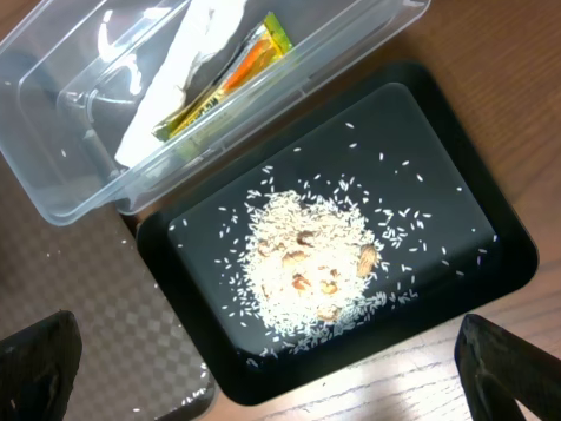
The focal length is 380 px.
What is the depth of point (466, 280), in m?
0.31
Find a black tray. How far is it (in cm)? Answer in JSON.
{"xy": [390, 114], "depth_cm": 30.6}
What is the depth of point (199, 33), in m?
0.31
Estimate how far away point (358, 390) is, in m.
0.34
